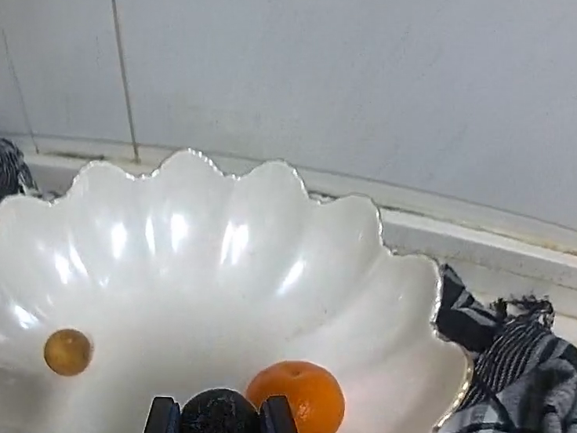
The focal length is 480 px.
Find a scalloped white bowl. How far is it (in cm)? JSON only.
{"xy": [196, 276], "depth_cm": 31.2}
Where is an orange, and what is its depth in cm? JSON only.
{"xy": [313, 393], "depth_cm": 21.0}
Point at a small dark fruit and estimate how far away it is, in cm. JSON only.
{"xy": [218, 421], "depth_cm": 11.9}
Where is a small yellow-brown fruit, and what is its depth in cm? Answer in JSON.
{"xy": [65, 351], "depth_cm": 25.5}
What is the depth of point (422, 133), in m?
0.27
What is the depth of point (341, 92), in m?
0.27
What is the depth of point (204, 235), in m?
0.32
